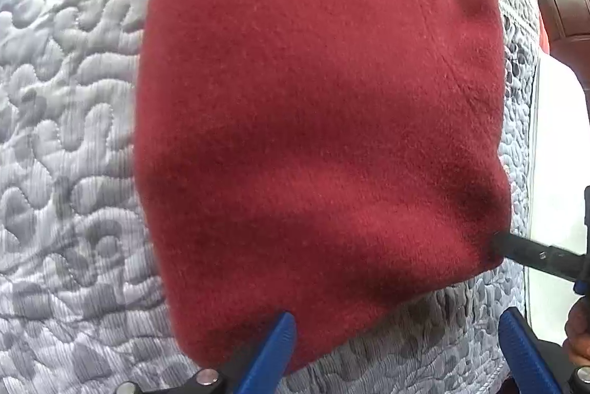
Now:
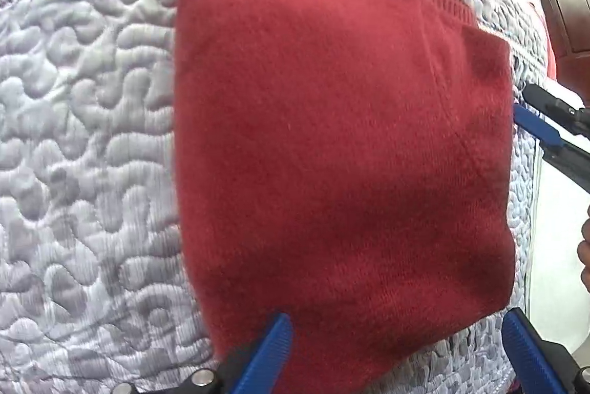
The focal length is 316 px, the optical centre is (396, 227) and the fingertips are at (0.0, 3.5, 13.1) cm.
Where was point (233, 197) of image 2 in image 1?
[196, 87]
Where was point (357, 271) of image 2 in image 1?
[333, 183]
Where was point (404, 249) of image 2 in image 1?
[387, 169]
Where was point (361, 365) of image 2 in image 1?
[340, 308]
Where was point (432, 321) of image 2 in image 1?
[423, 261]
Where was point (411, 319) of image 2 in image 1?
[399, 254]
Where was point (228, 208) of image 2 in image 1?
[190, 99]
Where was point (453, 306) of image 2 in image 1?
[446, 247]
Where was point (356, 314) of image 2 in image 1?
[332, 233]
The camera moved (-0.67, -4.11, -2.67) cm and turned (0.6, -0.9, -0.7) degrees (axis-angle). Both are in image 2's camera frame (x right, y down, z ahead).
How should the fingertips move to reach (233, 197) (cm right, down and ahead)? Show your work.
In image 1: (196, 87)
Lens distortion: too large to triangulate
Depth: about 12.7 cm
Right of the camera: about -7.3 cm
Down from the camera: about -1.3 cm
From the fingertips = (right, down, depth) - fingertips = (-7.3, -1.3, 12.7) - (0.0, 3.5, 13.1) = (-7.3, -4.8, -0.4) cm
Between the fingers? no
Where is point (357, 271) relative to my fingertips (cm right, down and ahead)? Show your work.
In image 1: (333, 183)
Lens distortion: small
Without the rotation = (333, 183) rotated by (-0.6, 0.9, 0.7) degrees = (339, 186)
Disparity in y = 186 - 271 = -85 px
Pixels from centre = 186 - 227 = -41 px
Depth = (focal length * move down - pixels from centre * move ahead) / disparity = (316 * (-4.11) - (-41) * (-2.67)) / (-85) = (-1298.76 - 109.47) / (-85) = -1408.23 / (-85) = 16.6 cm
Right of the camera = (x - centre x) * depth / focal length = (357 - 396) * 16.6 / 316 = -2.0 cm
Down from the camera = (y - centre y) * depth / focal length = (271 - 227) * 16.6 / 316 = 2.3 cm
From the fingertips = (right, down, depth) - fingertips = (-2.0, 2.3, 16.6) - (0.0, 3.5, 13.1) = (-2.0, -1.2, 3.5) cm
Between the fingers? no
